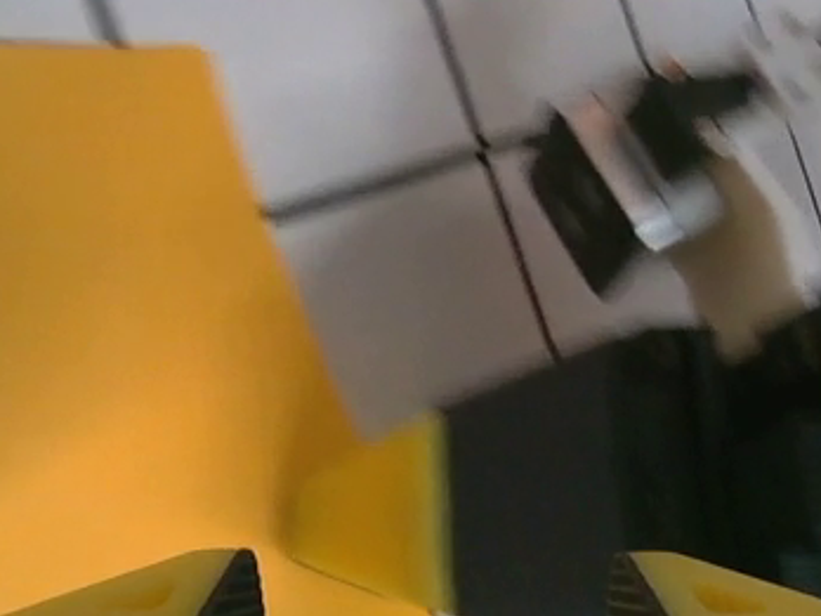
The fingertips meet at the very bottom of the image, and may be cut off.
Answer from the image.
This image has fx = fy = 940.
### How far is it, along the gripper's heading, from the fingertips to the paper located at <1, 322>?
73 millimetres or so.

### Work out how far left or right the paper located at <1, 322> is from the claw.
77 millimetres to the left to line up with the paper located at <1, 322>.

